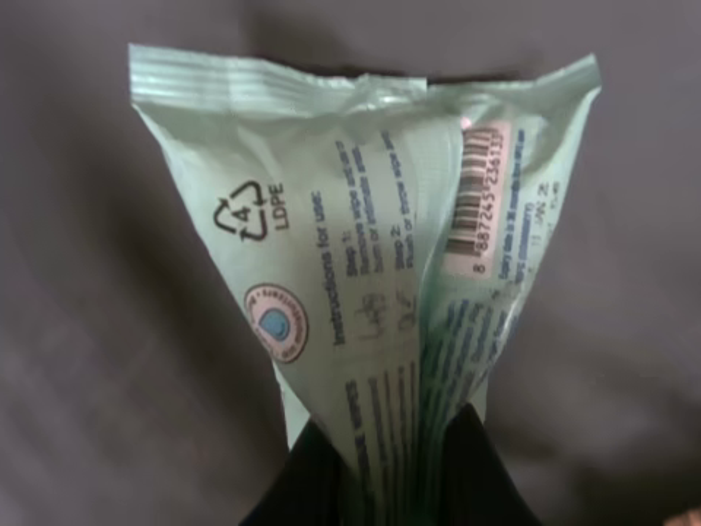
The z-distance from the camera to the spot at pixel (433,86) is ten centimetres.
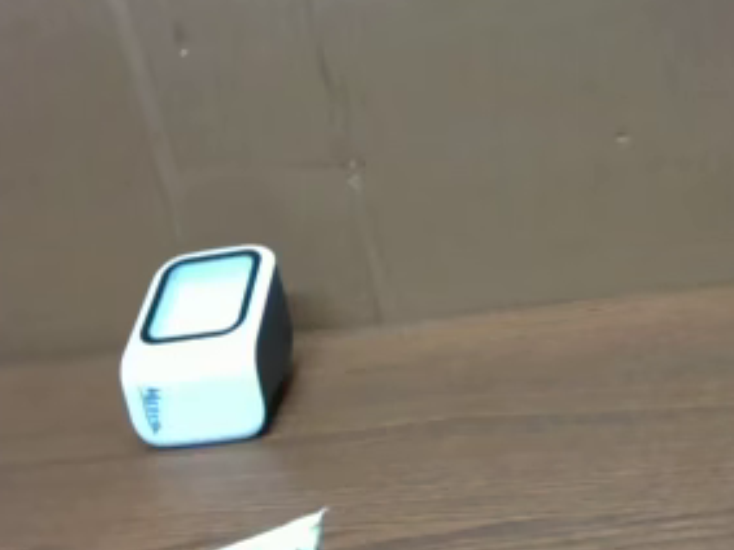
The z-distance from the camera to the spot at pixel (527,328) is fifty-nine centimetres.
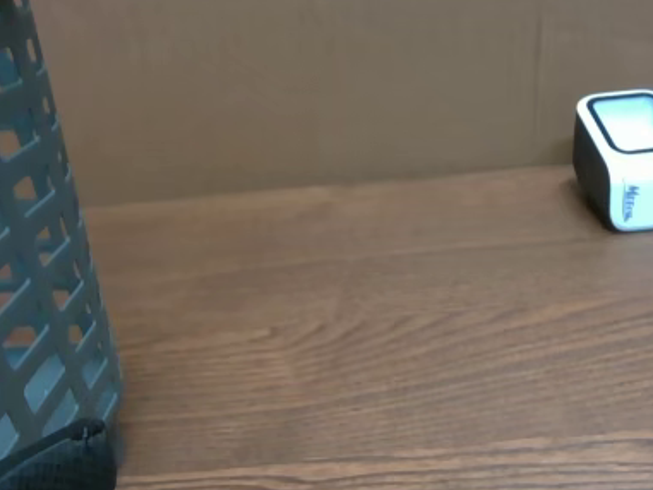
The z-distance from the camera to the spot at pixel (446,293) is forty-one centimetres.
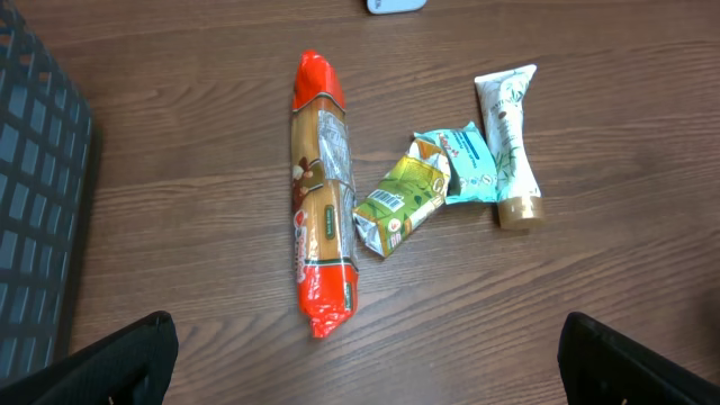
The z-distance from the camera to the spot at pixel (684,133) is fifty centimetres.
